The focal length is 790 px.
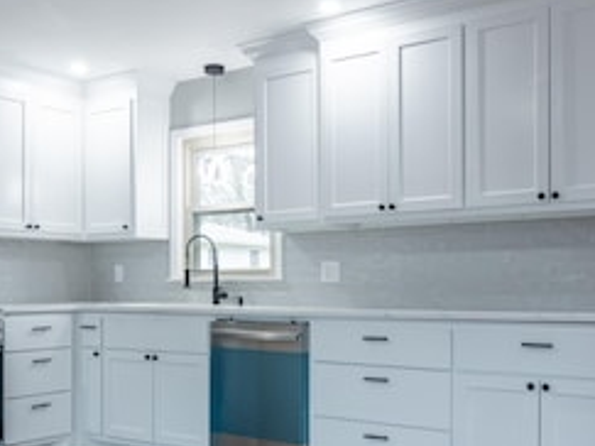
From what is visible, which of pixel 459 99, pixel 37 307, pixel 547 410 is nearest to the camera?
pixel 547 410

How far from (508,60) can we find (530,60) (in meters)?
0.10

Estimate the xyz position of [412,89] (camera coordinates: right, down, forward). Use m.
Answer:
(0.55, -0.62, 3.87)

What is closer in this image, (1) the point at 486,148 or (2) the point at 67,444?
(1) the point at 486,148

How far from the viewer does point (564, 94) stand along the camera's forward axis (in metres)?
3.44

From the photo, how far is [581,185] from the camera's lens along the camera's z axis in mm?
3372

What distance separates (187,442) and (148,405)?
348 millimetres

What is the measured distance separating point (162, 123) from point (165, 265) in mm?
940

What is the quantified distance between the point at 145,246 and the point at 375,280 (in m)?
1.85

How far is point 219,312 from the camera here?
4179 millimetres

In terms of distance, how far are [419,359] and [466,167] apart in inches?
35.6

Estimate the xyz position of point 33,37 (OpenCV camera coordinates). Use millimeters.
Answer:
(-1447, -997, 4431)

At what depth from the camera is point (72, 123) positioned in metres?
5.30

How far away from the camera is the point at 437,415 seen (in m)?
3.41

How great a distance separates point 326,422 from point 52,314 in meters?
1.91

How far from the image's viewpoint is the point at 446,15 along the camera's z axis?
12.5 ft

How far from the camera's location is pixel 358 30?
4.05 metres

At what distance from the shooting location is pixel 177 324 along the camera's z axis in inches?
171

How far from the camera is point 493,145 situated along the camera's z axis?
11.9 feet

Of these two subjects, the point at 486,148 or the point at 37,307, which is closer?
the point at 486,148

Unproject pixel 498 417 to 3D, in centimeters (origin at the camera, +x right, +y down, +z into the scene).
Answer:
(84, 82, 326)

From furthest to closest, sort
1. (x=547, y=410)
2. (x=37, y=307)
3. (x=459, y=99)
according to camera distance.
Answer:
1. (x=37, y=307)
2. (x=459, y=99)
3. (x=547, y=410)

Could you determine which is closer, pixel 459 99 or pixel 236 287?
pixel 459 99
